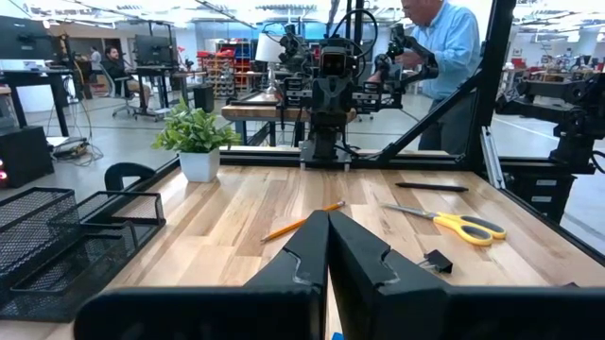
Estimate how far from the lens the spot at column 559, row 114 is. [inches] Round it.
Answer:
approximately 29 inches
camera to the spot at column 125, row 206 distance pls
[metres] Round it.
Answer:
approximately 0.54 metres
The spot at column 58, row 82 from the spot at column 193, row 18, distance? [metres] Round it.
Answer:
approximately 2.12 metres
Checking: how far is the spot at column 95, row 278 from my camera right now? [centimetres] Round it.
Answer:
approximately 35 centimetres
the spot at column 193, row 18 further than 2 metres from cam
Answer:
yes
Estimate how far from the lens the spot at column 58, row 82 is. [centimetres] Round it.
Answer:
approximately 360 centimetres
